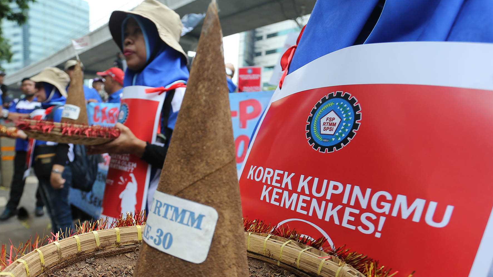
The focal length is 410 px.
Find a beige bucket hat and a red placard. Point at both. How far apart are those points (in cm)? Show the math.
Beige bucket hat: at (156, 17), depth ≈ 196.7 cm
Red placard: at (132, 165), depth ≈ 200.9 cm
Offset in the image plane ≈ 71.8 cm
Depth offset = 200.9 − 196.7 = 4.2 cm
Straight-line distance = √(offset in the image plane² + depth offset²) = √(71.8² + 4.2²) = 71.9 cm
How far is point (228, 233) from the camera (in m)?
0.832
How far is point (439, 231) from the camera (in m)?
0.846
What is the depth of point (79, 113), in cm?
206.1
